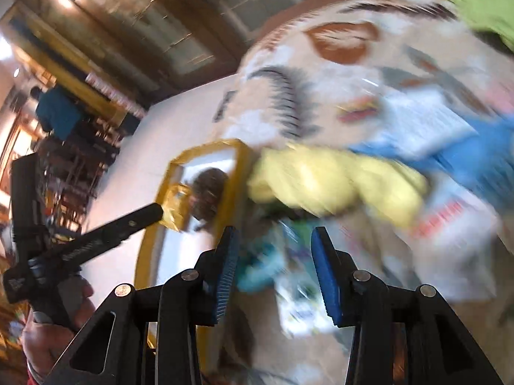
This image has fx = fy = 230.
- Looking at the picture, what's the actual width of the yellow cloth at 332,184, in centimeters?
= 5.6
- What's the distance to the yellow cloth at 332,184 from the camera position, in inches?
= 6.9
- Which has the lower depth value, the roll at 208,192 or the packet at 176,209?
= roll
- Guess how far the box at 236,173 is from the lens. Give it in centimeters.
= 25.5
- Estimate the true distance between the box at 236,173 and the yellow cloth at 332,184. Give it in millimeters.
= 119
